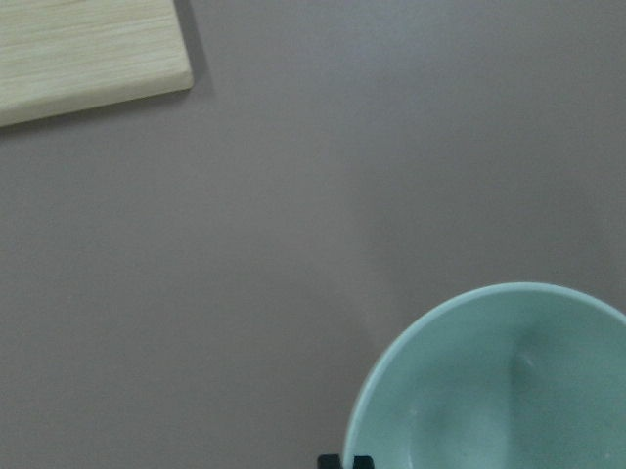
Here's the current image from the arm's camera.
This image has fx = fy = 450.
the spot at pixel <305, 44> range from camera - 12 in
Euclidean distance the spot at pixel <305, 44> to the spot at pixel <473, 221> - 7 in
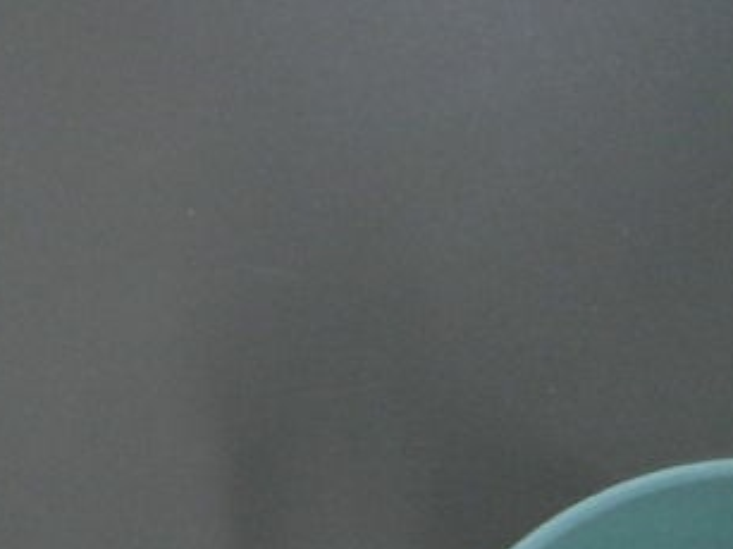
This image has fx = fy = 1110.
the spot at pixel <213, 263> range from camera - 9 in
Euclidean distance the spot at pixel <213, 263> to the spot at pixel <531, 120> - 3 in
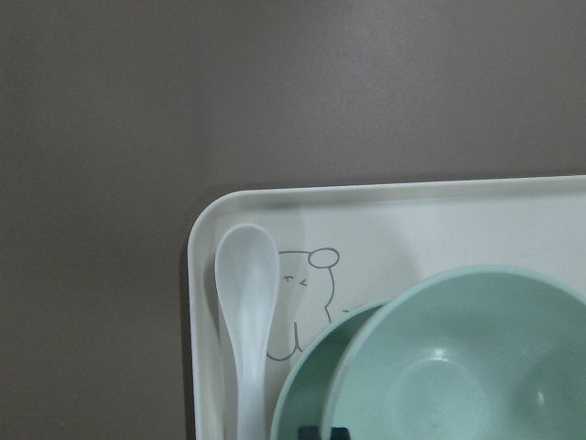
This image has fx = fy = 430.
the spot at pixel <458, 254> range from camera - 11 in
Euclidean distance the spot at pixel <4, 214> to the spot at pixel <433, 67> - 11 in
